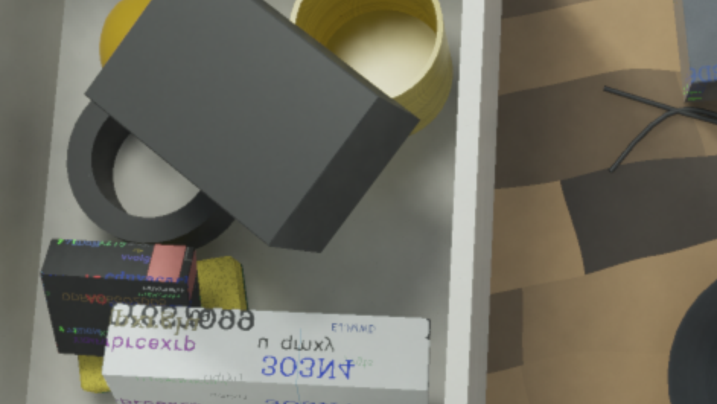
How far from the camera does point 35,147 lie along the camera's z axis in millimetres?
929

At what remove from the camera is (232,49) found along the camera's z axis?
0.739 m

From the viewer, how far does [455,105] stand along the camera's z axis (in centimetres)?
92.9

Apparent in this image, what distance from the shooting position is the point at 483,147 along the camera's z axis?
0.755 metres

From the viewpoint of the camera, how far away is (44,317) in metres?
0.936

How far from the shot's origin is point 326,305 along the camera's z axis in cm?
91.5

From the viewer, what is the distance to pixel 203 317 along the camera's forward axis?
79.4 cm

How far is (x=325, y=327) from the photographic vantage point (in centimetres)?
79.0
